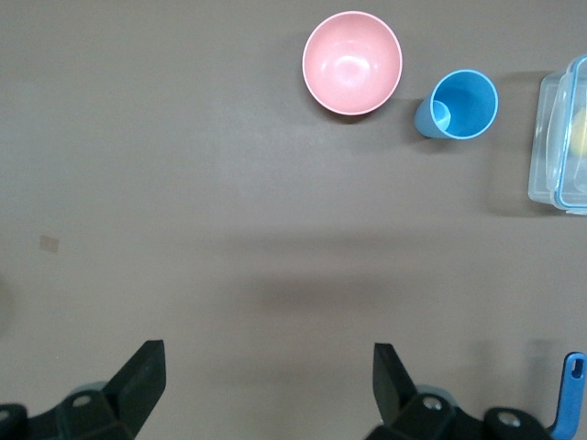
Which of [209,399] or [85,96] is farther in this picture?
[209,399]

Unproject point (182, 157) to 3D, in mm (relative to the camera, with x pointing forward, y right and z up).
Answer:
(550, -177, 100)

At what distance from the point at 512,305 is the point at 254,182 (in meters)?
0.461

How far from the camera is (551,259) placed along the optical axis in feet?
1.845

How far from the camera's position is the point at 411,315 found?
575 mm

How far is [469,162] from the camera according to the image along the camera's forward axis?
0.546m

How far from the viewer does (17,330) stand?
0.587 meters

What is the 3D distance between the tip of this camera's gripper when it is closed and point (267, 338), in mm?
441

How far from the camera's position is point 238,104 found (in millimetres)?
540

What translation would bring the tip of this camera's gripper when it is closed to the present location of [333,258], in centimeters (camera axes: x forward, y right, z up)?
(40.2, 7.0, 0.1)

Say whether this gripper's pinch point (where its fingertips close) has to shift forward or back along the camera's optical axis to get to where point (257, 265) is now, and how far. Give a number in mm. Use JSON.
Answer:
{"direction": "forward", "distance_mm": 405}

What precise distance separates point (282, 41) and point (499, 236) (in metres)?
0.451

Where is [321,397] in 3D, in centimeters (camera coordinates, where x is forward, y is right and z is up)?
(59.4, 4.3, -29.6)

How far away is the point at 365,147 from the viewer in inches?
21.47

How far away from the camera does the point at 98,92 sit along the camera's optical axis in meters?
0.540

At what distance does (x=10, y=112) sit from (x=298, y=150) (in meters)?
0.450

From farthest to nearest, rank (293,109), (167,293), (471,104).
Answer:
(167,293) > (293,109) > (471,104)

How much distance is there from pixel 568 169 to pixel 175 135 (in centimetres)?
57.1

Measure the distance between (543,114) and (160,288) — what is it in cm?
65.2

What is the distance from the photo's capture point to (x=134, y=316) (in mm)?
582

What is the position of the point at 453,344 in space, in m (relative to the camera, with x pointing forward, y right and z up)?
(0.581, 0.260, -0.202)

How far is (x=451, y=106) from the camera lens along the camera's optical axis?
1.707 ft

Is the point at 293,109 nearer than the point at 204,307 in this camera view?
Yes

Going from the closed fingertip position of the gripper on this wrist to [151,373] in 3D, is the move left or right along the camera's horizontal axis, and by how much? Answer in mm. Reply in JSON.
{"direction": "left", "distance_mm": 45}

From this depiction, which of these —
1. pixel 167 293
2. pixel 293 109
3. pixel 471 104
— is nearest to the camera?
pixel 471 104

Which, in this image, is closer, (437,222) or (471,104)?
(471,104)

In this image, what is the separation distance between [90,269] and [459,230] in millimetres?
596
